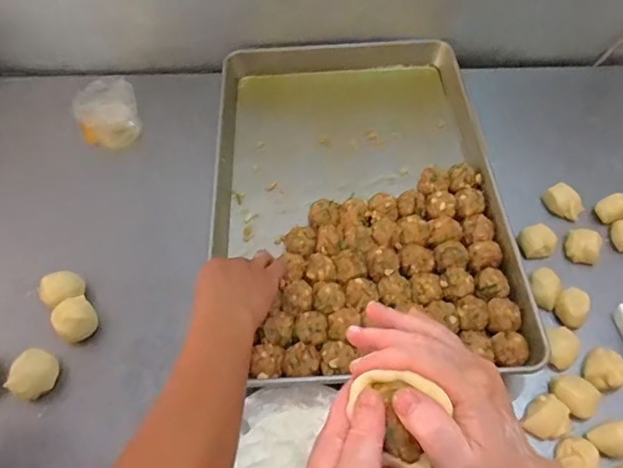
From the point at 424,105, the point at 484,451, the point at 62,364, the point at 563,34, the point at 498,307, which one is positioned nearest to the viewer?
the point at 484,451

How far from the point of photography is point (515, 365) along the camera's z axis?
58.8 cm

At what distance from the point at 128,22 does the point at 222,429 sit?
36.55 inches

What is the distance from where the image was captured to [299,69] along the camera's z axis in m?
1.02

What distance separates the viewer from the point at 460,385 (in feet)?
0.99

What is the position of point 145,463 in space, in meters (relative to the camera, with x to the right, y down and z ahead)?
(-0.096, 0.132, 0.290)

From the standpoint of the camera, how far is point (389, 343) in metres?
0.34

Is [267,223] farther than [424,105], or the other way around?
[424,105]

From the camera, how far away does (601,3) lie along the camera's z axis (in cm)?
92.9

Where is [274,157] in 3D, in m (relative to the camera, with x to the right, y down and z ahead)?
(-0.061, -0.126, 0.832)

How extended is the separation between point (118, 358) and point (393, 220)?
0.43 meters

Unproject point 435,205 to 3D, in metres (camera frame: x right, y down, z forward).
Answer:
(0.177, -0.041, 0.720)

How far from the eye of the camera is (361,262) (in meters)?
0.67

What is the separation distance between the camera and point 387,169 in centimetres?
81.9

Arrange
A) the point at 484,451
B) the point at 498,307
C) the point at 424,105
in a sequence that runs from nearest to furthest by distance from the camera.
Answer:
the point at 484,451 → the point at 498,307 → the point at 424,105

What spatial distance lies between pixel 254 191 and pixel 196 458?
0.51m

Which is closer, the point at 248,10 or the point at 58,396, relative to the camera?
the point at 58,396

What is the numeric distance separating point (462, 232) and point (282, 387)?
0.33 m

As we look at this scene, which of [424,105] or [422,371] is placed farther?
[424,105]

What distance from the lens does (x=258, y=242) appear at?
73.0 cm

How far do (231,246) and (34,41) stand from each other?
2.190 ft

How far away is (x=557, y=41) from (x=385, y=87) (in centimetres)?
39.0

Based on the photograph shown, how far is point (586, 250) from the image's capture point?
707 millimetres
